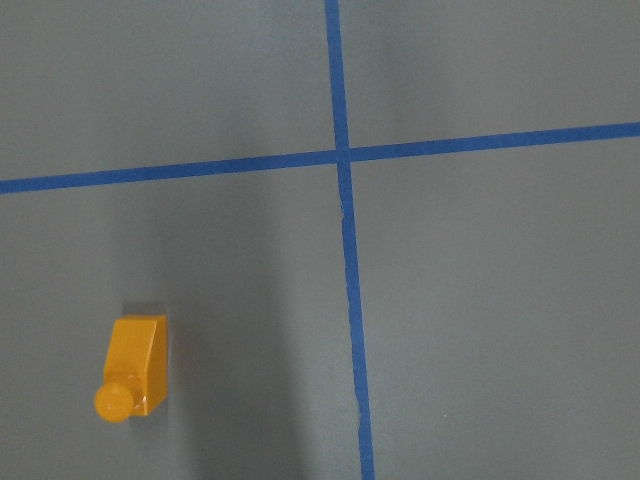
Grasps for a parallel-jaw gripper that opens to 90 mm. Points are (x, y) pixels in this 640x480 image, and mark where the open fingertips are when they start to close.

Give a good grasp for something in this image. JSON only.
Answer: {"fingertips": [[96, 363], [169, 364]]}

